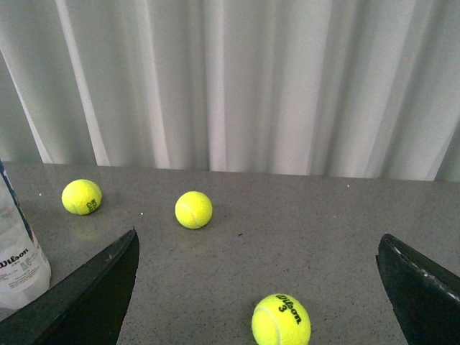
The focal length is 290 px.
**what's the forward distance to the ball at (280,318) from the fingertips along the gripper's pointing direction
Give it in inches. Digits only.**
4.5

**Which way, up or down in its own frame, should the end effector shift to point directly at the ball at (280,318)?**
down

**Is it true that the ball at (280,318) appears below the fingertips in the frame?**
yes

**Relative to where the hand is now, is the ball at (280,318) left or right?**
right

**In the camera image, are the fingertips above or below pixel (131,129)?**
below

